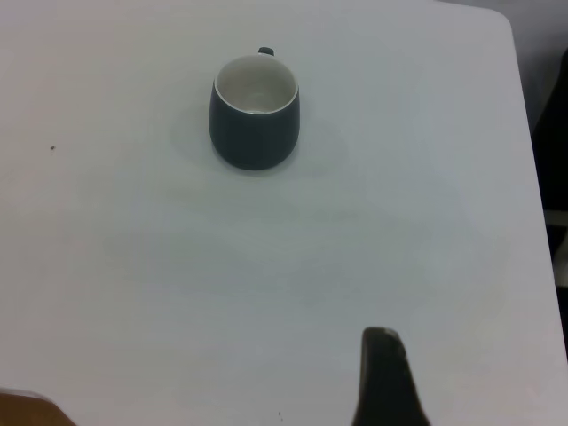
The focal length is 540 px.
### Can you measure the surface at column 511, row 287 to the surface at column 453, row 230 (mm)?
75

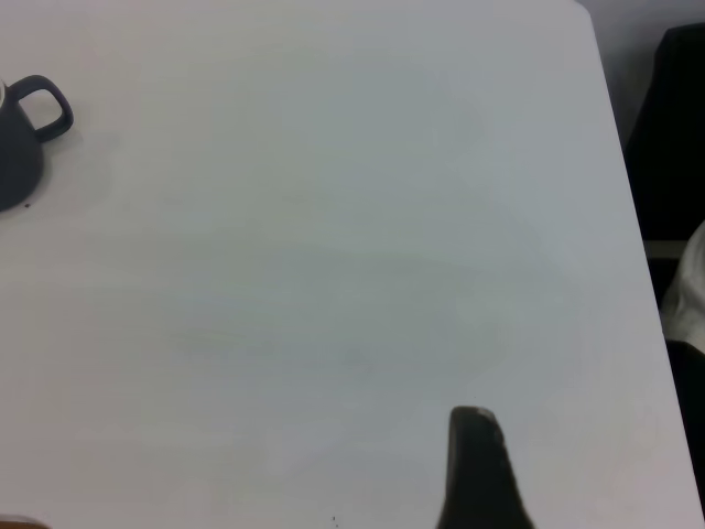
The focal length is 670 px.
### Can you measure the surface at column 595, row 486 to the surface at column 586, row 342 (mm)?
108

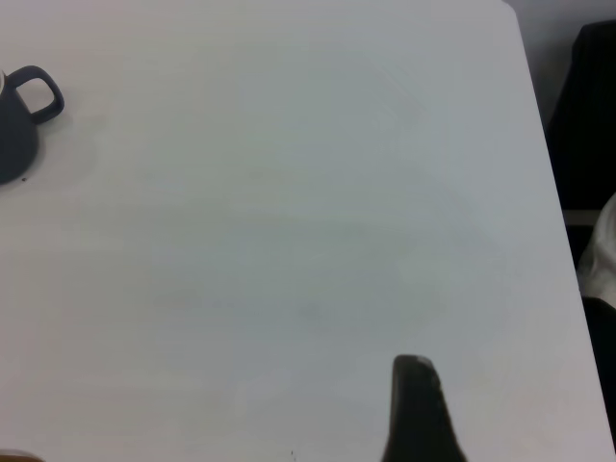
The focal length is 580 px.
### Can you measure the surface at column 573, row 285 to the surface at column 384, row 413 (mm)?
210

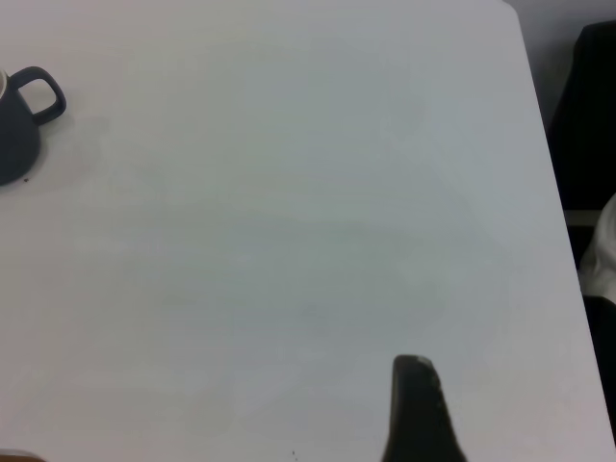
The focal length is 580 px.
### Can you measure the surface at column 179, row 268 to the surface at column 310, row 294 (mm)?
116

